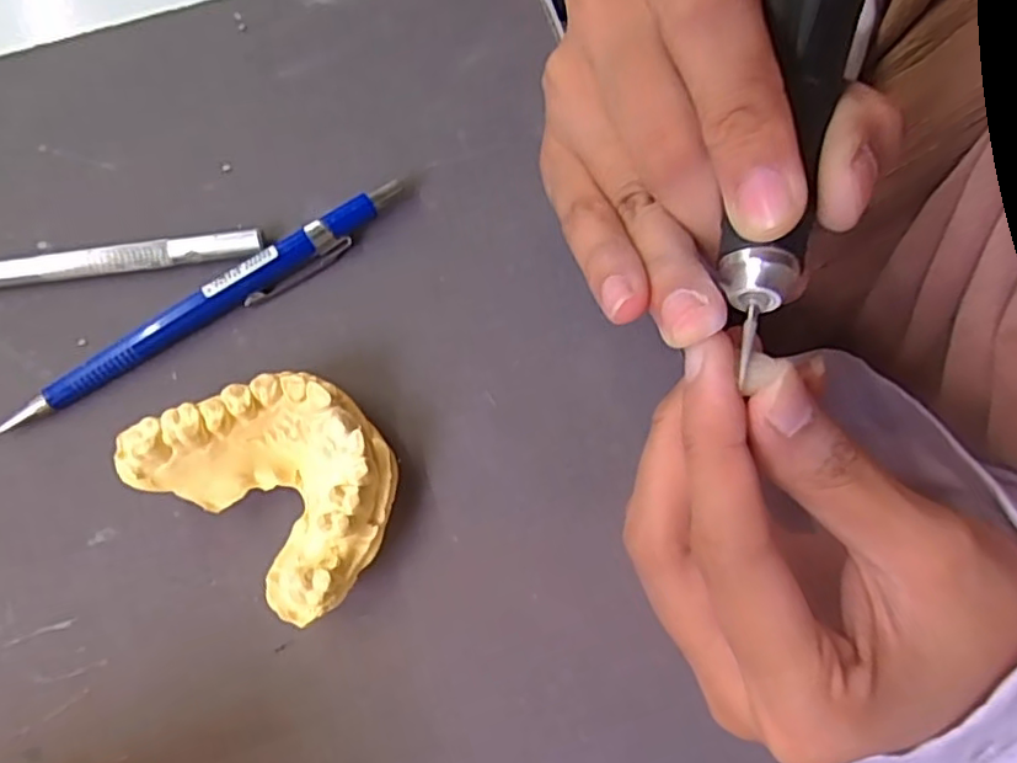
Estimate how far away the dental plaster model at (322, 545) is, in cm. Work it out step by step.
Endpoints: (139, 419), (345, 599)
Real size ~ 7.5 cm
Size in pixels = sqrt((345 - 139)**2 + (599 - 419)**2) = 274 px
Focal length ~ 710 px
Distance = focal length * real size / size in pixels = 710 * 7.5 / 274 = 19.4 cm
